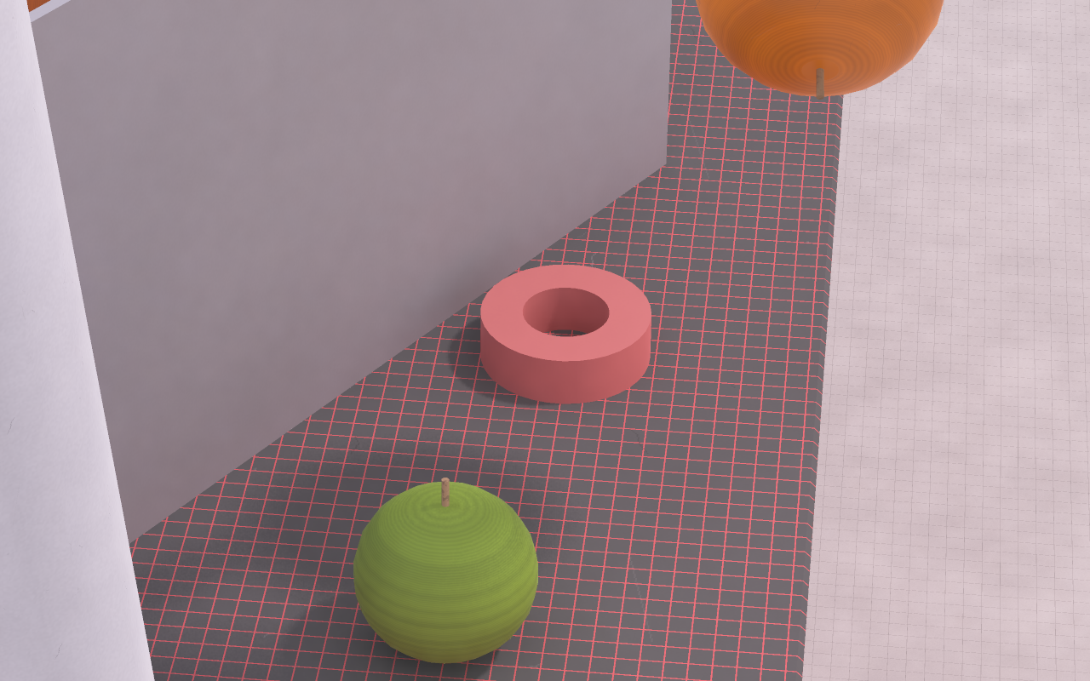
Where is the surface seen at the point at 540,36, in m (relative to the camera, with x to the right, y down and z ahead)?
(-0.002, -0.113, 1.404)

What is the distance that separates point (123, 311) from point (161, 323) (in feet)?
0.073

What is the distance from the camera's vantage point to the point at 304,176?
131.4 centimetres

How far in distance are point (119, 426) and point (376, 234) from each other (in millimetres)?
136

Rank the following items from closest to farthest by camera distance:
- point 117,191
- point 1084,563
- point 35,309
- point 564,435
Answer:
point 35,309, point 117,191, point 564,435, point 1084,563

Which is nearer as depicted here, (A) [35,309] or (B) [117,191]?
(A) [35,309]

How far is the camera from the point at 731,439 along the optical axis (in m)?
1.363

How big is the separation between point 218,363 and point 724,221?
254 millimetres

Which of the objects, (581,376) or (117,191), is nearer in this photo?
(117,191)

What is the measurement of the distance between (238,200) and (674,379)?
0.639 feet

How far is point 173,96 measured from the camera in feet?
4.059

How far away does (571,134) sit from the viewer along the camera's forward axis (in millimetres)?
1448

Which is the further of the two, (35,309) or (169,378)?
(169,378)

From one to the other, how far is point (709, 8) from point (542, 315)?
0.235 metres

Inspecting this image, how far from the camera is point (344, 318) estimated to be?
1367 millimetres

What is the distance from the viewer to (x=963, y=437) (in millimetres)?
2490

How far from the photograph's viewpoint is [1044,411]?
2.515 meters

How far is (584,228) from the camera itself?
1.476 m

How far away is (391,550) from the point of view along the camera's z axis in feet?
4.034

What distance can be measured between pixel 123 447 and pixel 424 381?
145 millimetres

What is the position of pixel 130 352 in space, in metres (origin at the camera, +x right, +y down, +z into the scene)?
(-0.139, 0.004, 1.269)

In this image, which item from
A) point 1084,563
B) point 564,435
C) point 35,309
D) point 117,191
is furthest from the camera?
point 1084,563

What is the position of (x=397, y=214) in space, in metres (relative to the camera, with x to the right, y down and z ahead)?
(-0.053, -0.046, 1.370)
